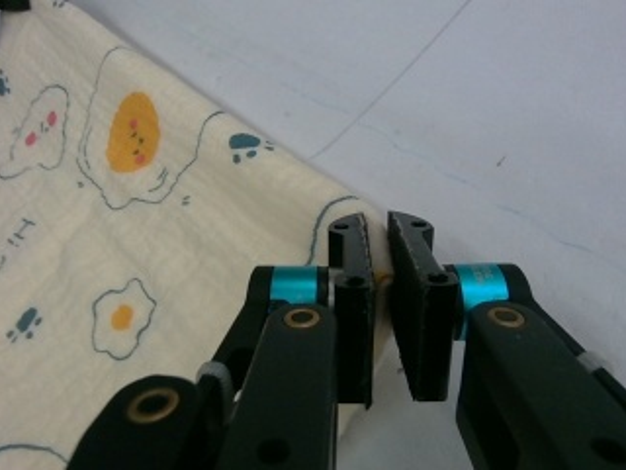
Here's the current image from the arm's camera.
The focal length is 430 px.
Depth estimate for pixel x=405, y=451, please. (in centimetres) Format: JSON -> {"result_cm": 10.7}
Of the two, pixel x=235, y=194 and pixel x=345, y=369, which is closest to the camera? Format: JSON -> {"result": "pixel x=345, y=369"}
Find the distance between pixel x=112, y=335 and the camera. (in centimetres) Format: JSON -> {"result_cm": 15.7}
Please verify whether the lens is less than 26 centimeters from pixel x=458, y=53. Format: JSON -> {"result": true}
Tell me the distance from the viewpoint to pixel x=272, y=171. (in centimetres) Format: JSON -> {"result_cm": 14.0}
